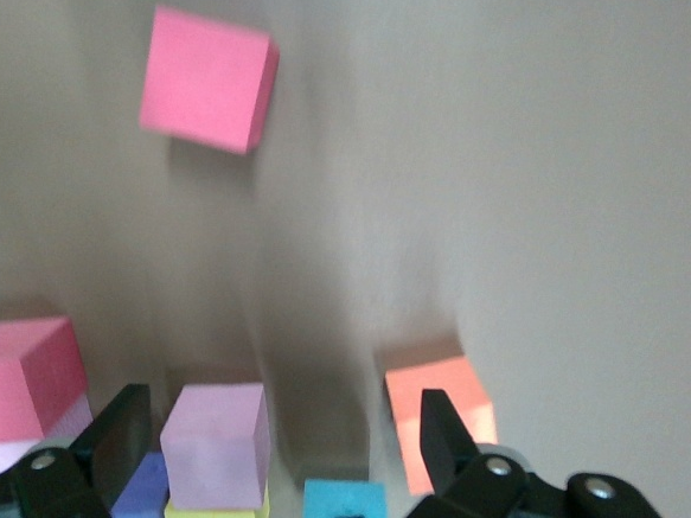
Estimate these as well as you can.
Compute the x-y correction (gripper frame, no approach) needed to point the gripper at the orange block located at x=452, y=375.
right 0.107 m, down 0.049 m
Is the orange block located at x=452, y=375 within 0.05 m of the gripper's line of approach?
no
